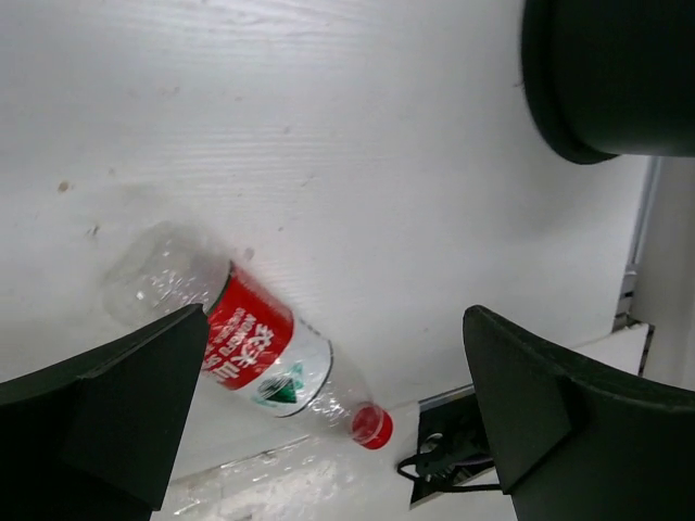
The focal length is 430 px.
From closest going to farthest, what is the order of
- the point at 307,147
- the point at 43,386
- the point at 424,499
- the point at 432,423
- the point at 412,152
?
the point at 43,386, the point at 307,147, the point at 412,152, the point at 432,423, the point at 424,499

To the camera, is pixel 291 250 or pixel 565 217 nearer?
pixel 291 250

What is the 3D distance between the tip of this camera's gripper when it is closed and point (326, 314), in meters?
0.173

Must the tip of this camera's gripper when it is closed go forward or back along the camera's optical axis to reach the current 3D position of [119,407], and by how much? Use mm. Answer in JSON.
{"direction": "back", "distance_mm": 55}

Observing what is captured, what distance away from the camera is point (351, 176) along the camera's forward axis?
300 millimetres

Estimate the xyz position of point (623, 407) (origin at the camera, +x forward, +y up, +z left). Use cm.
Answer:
(6.1, -2.1, -4.0)

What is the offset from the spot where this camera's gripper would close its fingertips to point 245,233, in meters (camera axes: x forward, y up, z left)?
(0.125, 0.037, 0.062)

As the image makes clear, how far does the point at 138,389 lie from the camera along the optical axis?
10.2 cm

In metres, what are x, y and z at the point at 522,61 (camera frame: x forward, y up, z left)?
(0.346, 0.169, -0.142)

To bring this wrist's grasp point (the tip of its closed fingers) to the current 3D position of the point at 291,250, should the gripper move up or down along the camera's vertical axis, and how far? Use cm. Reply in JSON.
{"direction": "up", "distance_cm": 2.8}

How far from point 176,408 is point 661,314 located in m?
0.645

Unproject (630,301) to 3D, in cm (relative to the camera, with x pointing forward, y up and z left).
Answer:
(55.1, -4.5, -36.7)

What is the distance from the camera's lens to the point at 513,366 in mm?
103

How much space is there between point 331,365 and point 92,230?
158 mm

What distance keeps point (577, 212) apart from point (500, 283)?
12.0cm

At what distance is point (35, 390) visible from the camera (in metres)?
0.077

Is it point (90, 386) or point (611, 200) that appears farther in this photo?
point (611, 200)

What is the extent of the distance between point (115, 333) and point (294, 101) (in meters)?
0.179

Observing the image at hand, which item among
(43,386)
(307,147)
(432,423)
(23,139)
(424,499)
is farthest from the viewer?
(424,499)

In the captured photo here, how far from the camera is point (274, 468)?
33.5 cm

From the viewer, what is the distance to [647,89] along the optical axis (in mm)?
292

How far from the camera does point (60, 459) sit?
2.97 inches

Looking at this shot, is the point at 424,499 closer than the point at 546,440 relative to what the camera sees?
No

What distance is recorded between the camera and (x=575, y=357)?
0.093m

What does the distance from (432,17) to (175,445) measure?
306mm

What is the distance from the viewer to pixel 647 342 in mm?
587

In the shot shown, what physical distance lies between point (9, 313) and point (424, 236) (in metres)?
0.276
